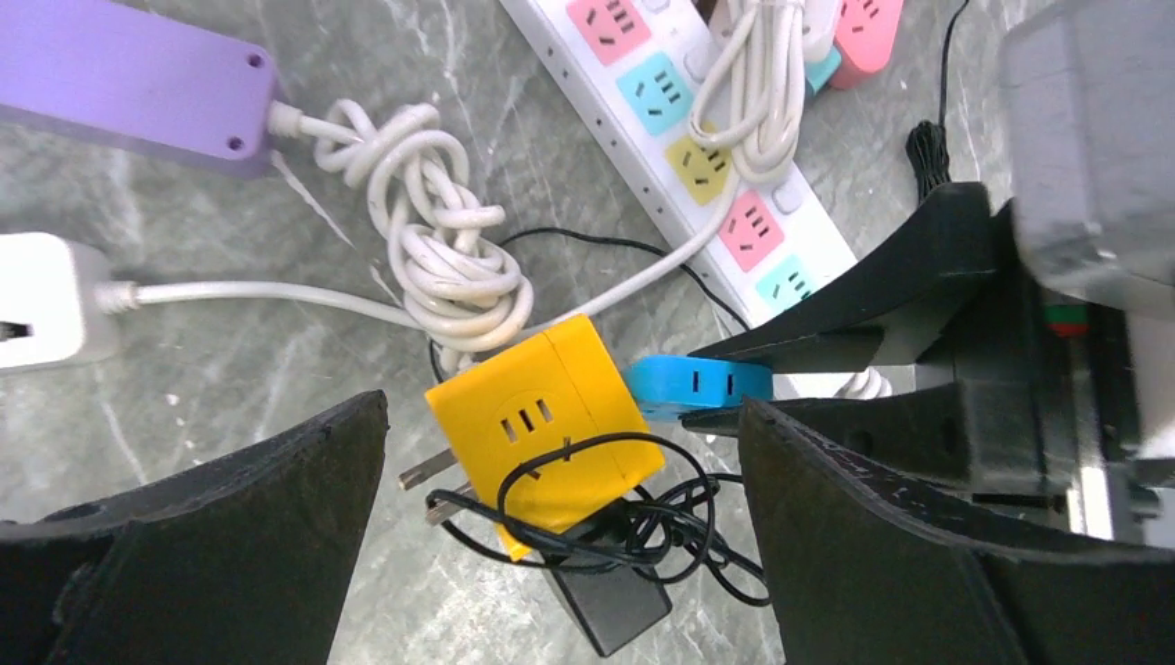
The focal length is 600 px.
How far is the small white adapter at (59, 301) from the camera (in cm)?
22.5
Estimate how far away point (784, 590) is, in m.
0.112
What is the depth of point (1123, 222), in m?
0.071
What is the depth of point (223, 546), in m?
0.082
